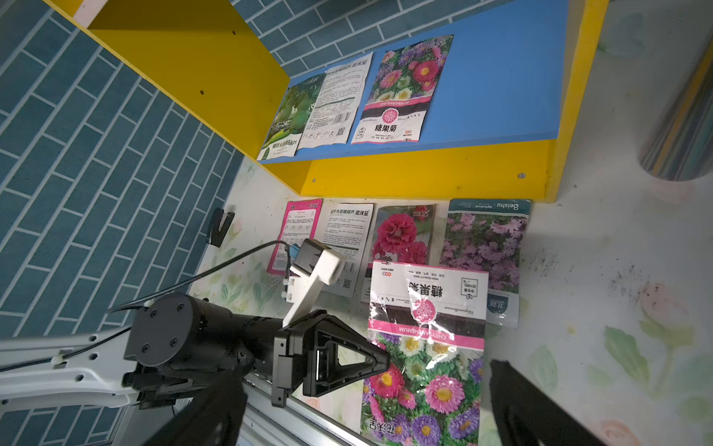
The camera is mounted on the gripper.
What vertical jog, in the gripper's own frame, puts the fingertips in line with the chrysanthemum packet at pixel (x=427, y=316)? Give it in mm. Down by 84 millimeters
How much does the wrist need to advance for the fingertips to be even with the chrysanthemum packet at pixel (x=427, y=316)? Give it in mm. ~115 millimeters
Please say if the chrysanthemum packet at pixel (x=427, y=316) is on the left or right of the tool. Right
